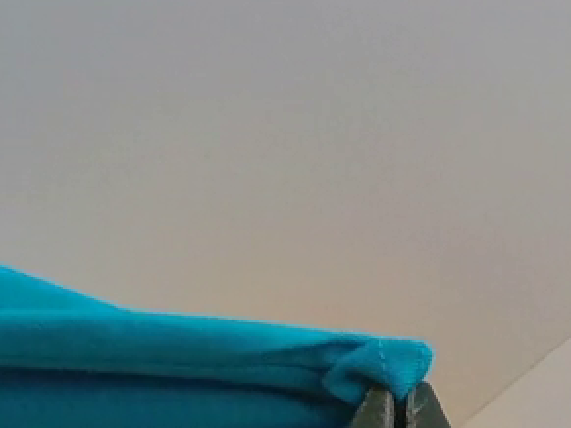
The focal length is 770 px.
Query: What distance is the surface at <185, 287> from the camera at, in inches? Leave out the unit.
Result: 30
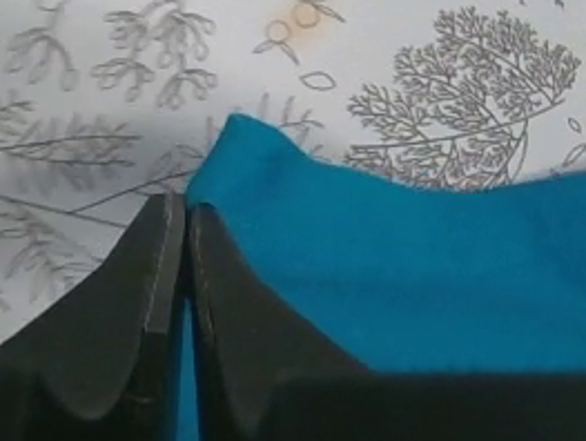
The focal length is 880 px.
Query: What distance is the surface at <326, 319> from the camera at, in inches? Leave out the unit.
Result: 9
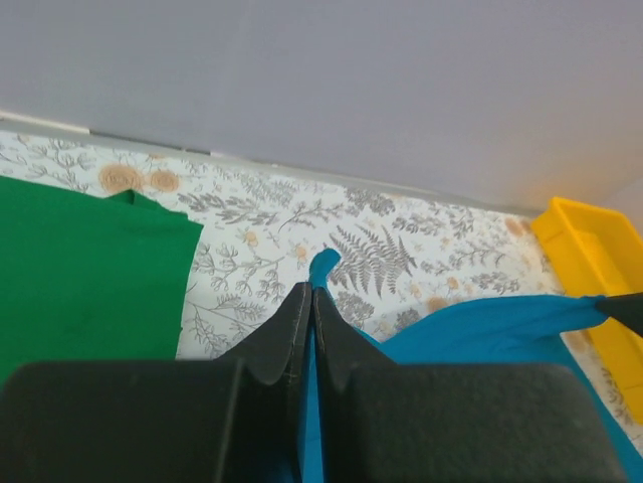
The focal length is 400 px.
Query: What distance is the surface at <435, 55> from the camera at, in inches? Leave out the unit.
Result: 17
